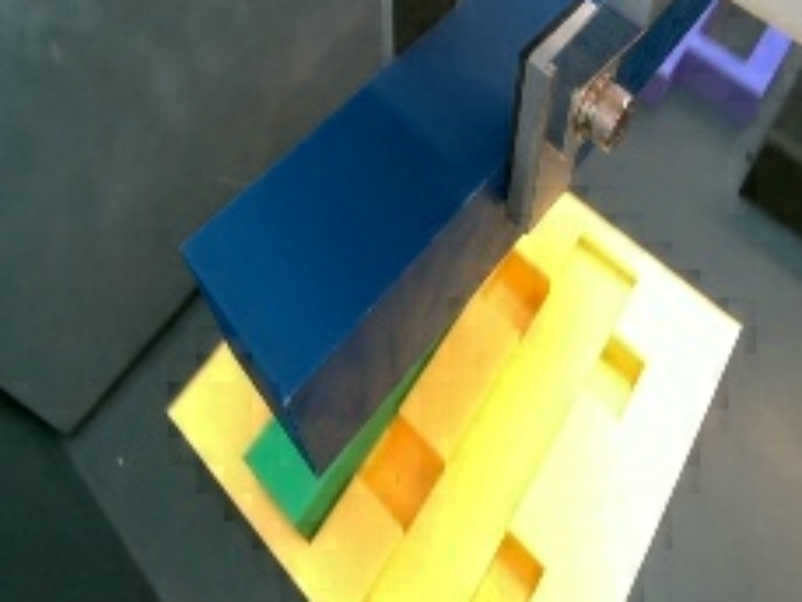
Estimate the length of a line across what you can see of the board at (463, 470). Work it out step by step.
Actual size ≈ 24.9 cm
Endpoints: (302, 594), (697, 292)
Apparent size = sqrt((697 - 302)^2 + (594 - 292)^2) = 497 px
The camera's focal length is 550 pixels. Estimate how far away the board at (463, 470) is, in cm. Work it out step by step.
Depth = focal length * actual size / apparent size = 550 * 24.9 / 497 = 27.6 cm
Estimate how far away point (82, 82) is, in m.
0.339
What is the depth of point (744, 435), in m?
0.340
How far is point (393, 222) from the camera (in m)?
0.133
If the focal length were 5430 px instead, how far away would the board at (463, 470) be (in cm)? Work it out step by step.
Depth = focal length * actual size / apparent size = 5430 * 24.9 / 497 = 272.0 cm
